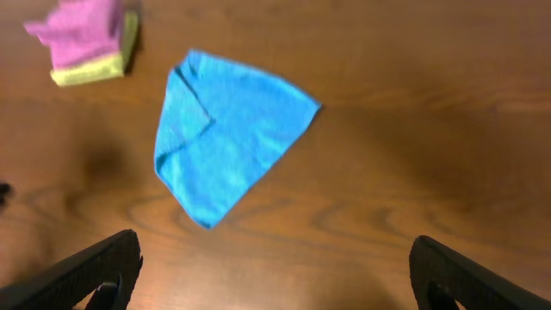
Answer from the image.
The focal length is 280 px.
The range from the camera to the surface at 219,114 is 531 mm.
In camera coordinates, the surface at 383,111 has a depth of 496 mm.
Along the camera's viewing axis, the surface at 444,38 is 535 mm out.
In this image, the depth of the surface at 291,97 is roughly 525 mm.
The vector from the surface at 183,292 to the surface at 383,111 has a length of 447 mm.
Of the surface at 222,157 and the surface at 183,292, the one nearer the lens is the surface at 183,292.
Measured from the camera, the surface at 80,164 is 537 mm away.
